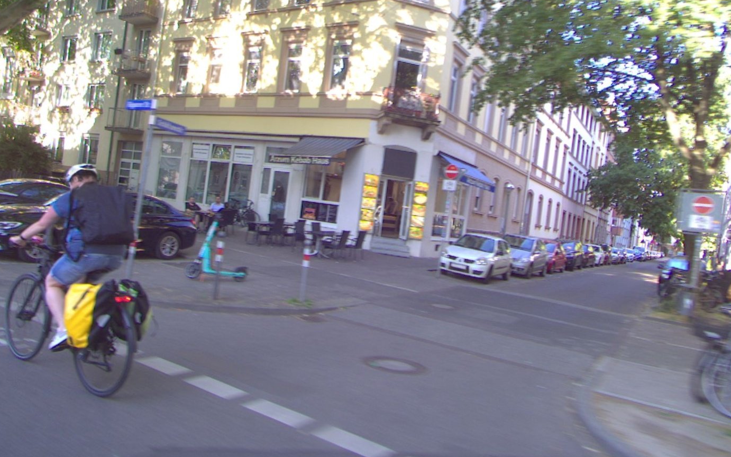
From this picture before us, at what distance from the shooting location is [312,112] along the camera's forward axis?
2098 centimetres

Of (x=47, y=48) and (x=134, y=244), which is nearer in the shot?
(x=134, y=244)

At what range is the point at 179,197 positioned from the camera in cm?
2505

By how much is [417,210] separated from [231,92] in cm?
1025

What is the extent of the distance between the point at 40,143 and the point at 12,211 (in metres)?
19.0

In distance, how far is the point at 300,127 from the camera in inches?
839

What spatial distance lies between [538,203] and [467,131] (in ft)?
46.9

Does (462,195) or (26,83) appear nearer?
(462,195)

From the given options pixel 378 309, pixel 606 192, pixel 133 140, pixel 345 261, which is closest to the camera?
pixel 378 309

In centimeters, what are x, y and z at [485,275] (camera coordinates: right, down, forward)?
(364, 137, 1590)

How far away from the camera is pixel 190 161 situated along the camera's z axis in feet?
81.5

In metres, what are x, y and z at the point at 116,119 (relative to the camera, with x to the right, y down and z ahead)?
(-13.40, -5.66, 28.00)

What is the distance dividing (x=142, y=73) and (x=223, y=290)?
69.8 feet

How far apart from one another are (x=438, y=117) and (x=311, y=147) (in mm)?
5140

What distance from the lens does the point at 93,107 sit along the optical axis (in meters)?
29.5

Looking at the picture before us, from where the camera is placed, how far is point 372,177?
772 inches

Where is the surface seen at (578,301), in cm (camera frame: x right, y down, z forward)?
(604, 199, 1482)

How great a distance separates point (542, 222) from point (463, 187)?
15.0 meters

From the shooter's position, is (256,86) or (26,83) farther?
(26,83)

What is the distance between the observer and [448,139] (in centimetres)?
2151

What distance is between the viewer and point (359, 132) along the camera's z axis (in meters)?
19.8

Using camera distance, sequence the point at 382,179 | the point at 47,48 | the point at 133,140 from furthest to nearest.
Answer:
the point at 47,48 → the point at 133,140 → the point at 382,179

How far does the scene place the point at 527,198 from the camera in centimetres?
3399
